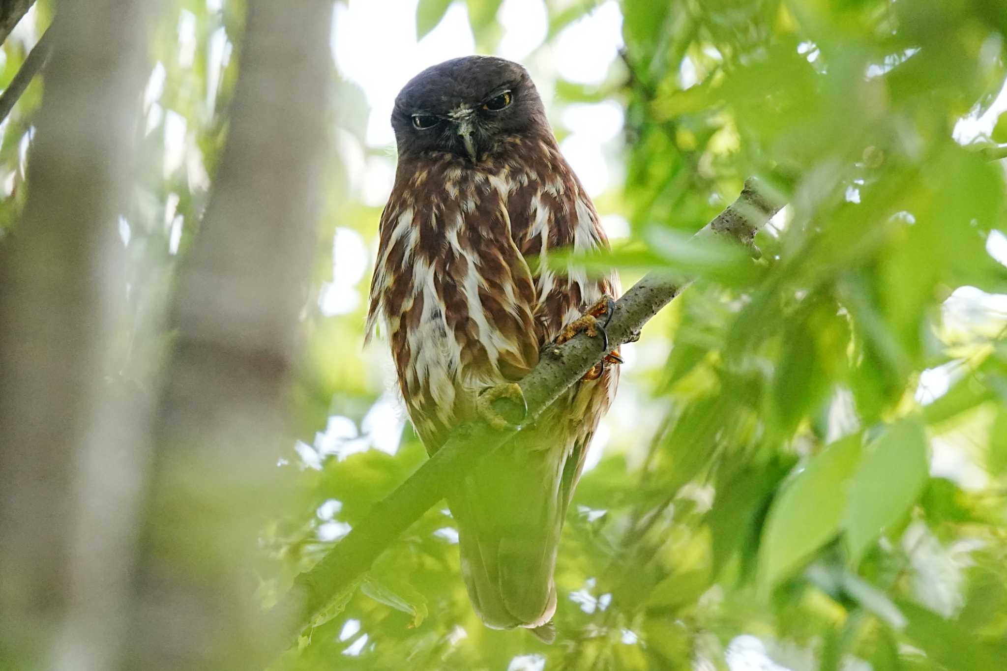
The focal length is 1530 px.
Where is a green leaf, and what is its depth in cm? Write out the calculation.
Location: (807, 510)
Opposite edges: (760, 585), (855, 434)
Apparent size = sqrt((855 - 760)**2 + (585 - 434)**2) = 178 px
True size ~ 7.1 cm
Depth = focal length * true size / apparent size = 1530 * 7.1 / 178 = 61.0 cm
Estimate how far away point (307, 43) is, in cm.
52.3
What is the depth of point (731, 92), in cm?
46.2
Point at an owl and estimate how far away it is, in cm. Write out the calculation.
Location: (491, 314)
Opposite edges: (467, 56), (528, 628)
Apparent size = sqrt((528 - 467)**2 + (628 - 56)**2) = 575 px
True size ~ 33.0 cm
Depth = focal length * true size / apparent size = 1530 * 33.0 / 575 = 87.8 cm
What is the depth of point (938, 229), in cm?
47.0
